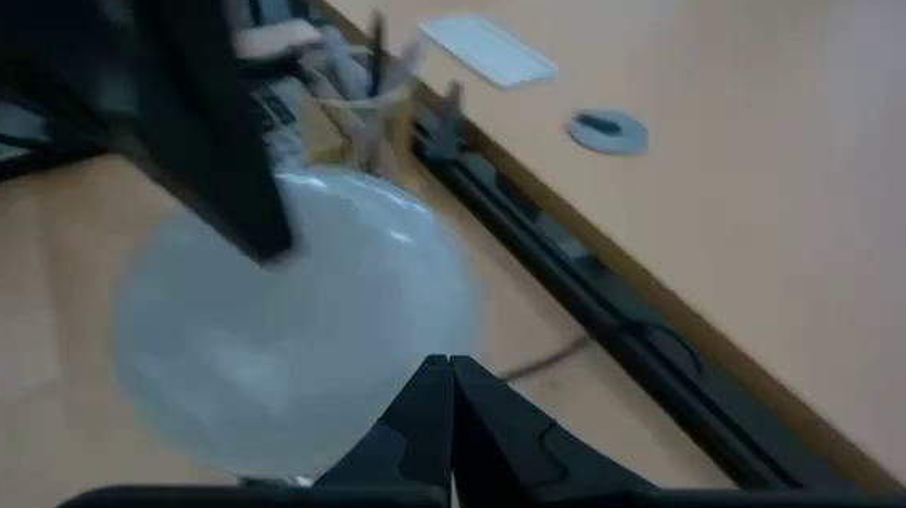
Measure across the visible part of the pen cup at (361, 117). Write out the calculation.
Real size ≈ 7.2 cm
Edges: (313, 105), (411, 130)
Size in pixels = √((411 - 313)² + (130 - 105)²) = 101 px
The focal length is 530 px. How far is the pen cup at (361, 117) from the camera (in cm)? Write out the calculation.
Depth = focal length × real size / size in pixels = 530 × 7.2 / 101 = 37.8 cm
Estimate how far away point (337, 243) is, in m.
0.147
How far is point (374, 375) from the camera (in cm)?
13.6
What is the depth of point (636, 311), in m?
0.339
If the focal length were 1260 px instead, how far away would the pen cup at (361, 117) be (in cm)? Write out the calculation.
Depth = focal length × real size / size in pixels = 1260 × 7.2 / 101 = 89.8 cm
